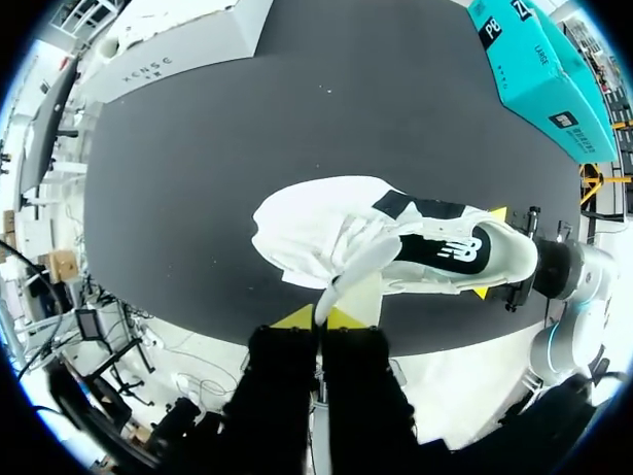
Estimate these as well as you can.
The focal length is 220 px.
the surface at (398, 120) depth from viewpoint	8.9 inches
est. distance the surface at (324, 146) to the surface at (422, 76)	7.3 inches
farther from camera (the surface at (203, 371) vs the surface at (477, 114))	the surface at (203, 371)
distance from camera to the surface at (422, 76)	8.4 inches
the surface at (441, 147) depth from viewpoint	9.0 inches
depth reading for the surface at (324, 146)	9.2 inches
